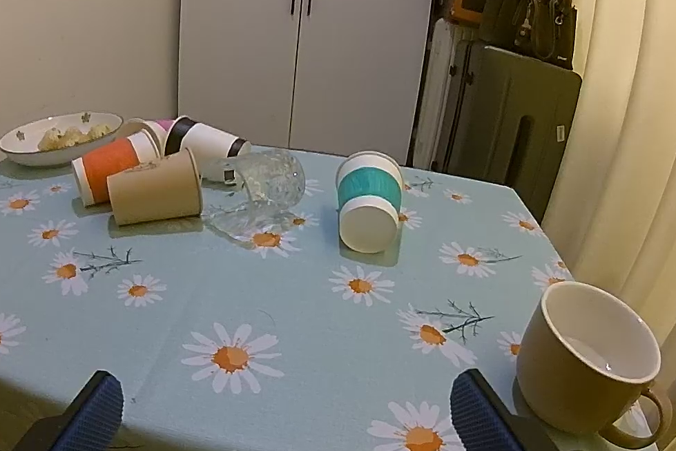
[request] If the robot exchanged the positions of the tan mug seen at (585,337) and the tan cup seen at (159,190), would the tan cup appear on the left or right of the tan mug?
[reply] Right
[request] A bar sliding in from the left side of the image would reach which one last, the tan cup or the tan mug?
[reply] The tan mug
[request] Which fits the blank to make this false, farther from or closer to: 'the tan cup is ___ the camera than the tan mug'?
[reply] Closer to
[request] If the rule is 'grab the tan cup unless it is farther from the camera than the tan mug', should the tan cup be grabbed?
[reply] No
